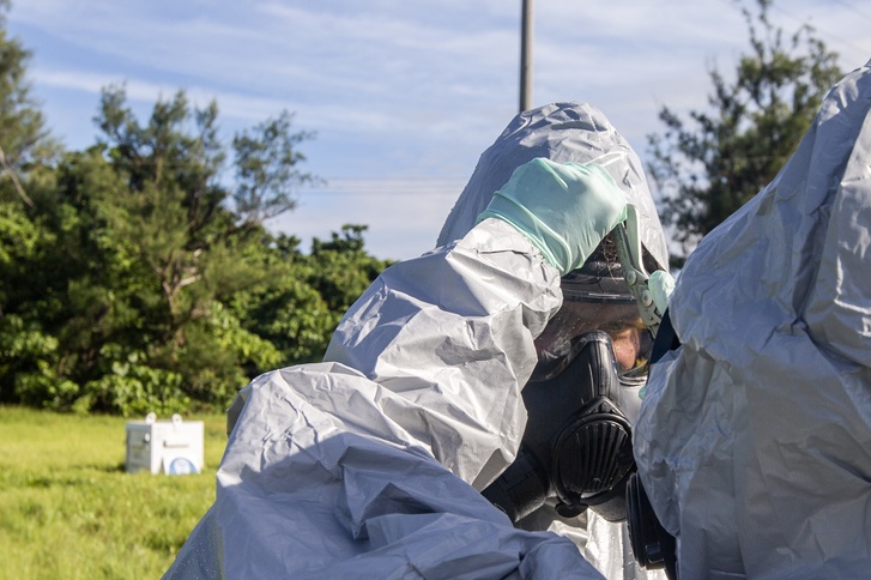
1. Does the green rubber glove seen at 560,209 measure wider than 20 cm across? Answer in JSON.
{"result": false}
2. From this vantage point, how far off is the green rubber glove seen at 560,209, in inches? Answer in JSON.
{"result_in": 50.2}
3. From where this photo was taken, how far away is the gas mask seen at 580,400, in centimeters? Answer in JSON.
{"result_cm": 138.3}
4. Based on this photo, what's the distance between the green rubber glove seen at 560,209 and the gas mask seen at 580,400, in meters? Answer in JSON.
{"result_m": 0.179}
